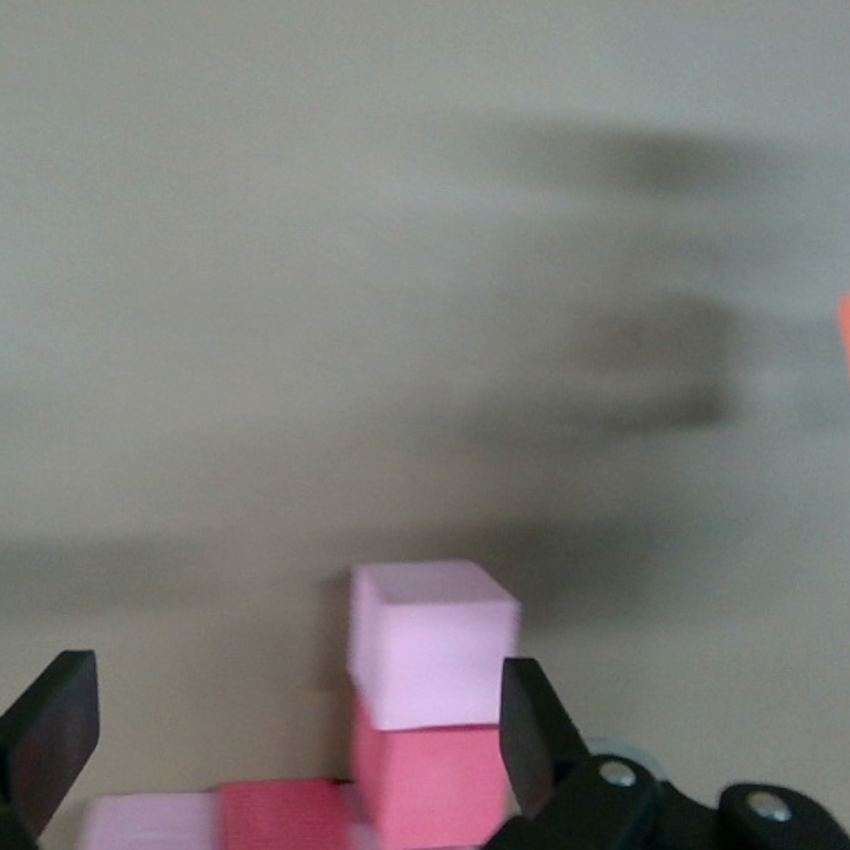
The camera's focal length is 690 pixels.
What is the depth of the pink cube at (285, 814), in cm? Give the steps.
Actual size ≈ 6.5 cm
Edge pixels: (220, 814), (347, 814)
Size in the image = 347 - 220 = 127 px
Distance from the camera = focal length * actual size / size in the image = 690 * 6.5 / 127 = 35.3 cm
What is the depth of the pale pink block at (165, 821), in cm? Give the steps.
Actual size ≈ 6.3 cm
Edge pixels: (85, 821), (215, 821)
Size in the image = 215 - 85 = 130 px
Distance from the camera = focal length * actual size / size in the image = 690 * 6.3 / 130 = 33.4 cm
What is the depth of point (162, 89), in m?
0.307
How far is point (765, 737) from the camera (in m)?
0.420
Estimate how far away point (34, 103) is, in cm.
29.9
